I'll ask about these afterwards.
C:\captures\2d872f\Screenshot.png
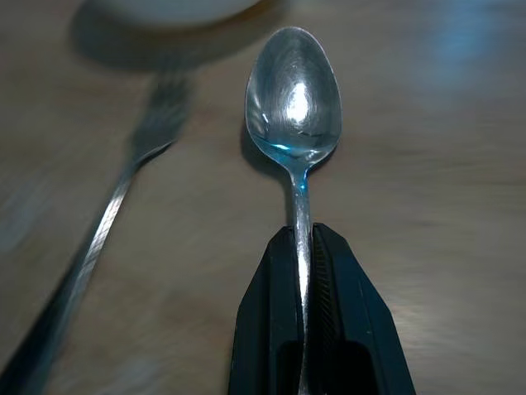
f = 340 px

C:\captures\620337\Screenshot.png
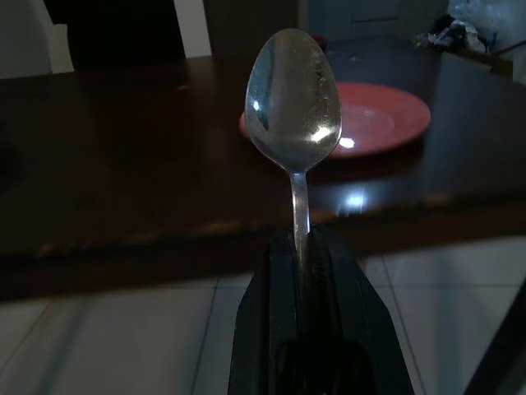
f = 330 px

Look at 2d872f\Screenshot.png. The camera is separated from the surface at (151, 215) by 12 cm.
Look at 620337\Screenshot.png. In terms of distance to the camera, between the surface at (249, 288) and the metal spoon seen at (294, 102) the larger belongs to the metal spoon seen at (294, 102).
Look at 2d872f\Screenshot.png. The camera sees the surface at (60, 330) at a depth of 9 cm.
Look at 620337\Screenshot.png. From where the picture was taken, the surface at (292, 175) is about 13 cm away.
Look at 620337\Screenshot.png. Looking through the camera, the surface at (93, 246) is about 25 cm away.
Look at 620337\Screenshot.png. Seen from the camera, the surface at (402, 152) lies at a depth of 32 cm.
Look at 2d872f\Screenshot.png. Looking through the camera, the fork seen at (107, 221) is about 12 cm away.
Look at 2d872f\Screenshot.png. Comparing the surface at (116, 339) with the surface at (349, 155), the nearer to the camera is the surface at (116, 339).
